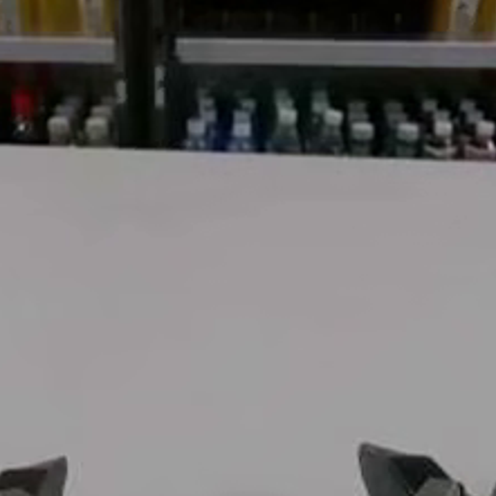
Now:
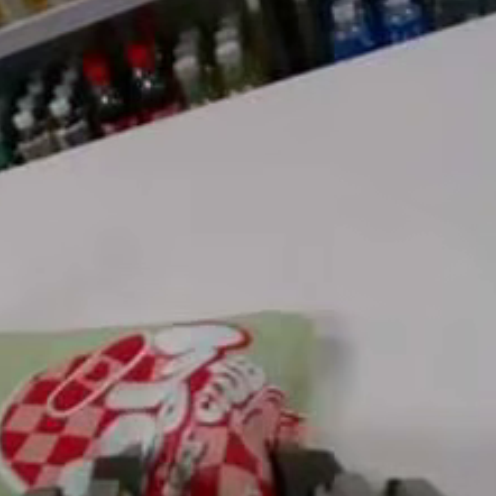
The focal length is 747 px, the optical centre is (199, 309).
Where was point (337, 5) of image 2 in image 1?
[193, 120]
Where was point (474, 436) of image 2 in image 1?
[13, 354]
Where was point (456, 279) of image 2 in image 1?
[64, 283]
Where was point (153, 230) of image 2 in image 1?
out of view
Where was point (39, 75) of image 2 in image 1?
out of view
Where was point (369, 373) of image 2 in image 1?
out of view
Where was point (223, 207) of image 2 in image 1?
out of view
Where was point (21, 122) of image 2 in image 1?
out of view
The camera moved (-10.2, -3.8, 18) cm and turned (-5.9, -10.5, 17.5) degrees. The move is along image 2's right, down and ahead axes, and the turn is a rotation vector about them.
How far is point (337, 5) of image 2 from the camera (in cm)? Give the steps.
Same point in image 1: (193, 120)
Lens distortion: small
Corrected for the turn = (193, 120) rotated by (5.9, 10.5, -17.5) degrees = (260, 25)
Disparity in x = 260 − 337 = -77 px
Pixels from centre = 260 − 199 = 61 px
Depth = (focal length × move right − pixels from centre × move ahead) ÷ disparity = (747 × (-10.2) − 61 × 18) ÷ (-77) = (-7619.4 − 1098) ÷ (-77) = -8717.4 ÷ (-77) = 113.2 cm
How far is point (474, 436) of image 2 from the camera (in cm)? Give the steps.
Same point in image 1: (13, 354)
Lens distortion: small
Corrected for the turn = (13, 354) rotated by (5.9, 10.5, -17.5) degrees = (162, 310)
Disparity in x = 162 − 474 = -312 px
Pixels from centre = 162 − 199 = -37 px
Depth = (focal length × move right − pixels from centre × move ahead) ÷ disparity = (747 × (-10.2) − (-37) × 18) ÷ (-312) = (-7619.4 − (-666)) ÷ (-312) = -6953.4 ÷ (-312) = 22.3 cm
